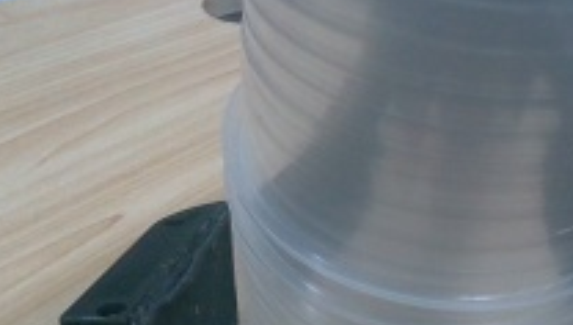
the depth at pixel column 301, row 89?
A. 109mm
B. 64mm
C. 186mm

B. 64mm

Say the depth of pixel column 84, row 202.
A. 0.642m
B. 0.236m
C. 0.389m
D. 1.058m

B. 0.236m

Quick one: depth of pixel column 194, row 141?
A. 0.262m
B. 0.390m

A. 0.262m

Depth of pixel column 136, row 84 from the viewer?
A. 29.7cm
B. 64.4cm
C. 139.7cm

A. 29.7cm

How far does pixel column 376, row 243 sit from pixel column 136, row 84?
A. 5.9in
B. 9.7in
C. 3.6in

B. 9.7in

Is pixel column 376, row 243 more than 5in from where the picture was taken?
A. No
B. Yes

A. No

